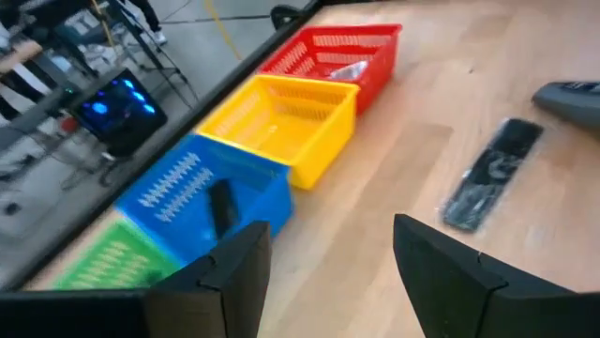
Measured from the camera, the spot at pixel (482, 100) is 300 mm away.
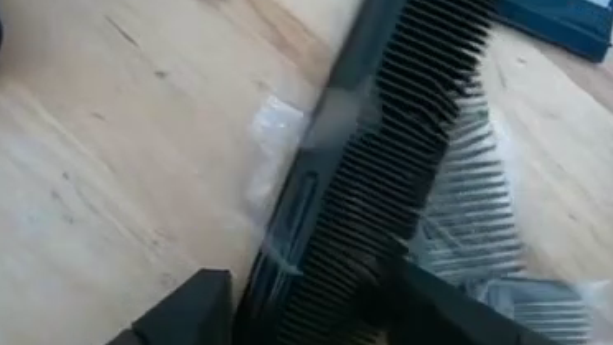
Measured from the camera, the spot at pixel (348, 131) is 107 mm away.
